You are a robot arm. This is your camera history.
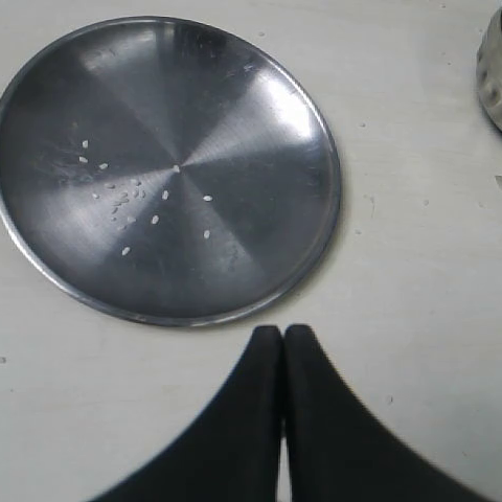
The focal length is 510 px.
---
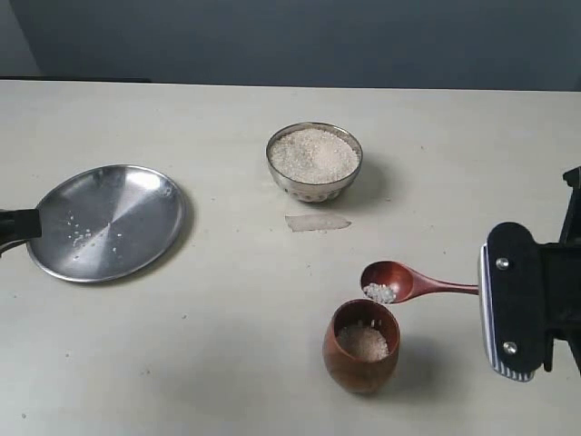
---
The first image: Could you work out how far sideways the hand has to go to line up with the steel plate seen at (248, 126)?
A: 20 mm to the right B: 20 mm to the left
B
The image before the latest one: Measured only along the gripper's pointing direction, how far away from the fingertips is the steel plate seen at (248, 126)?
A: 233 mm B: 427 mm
A
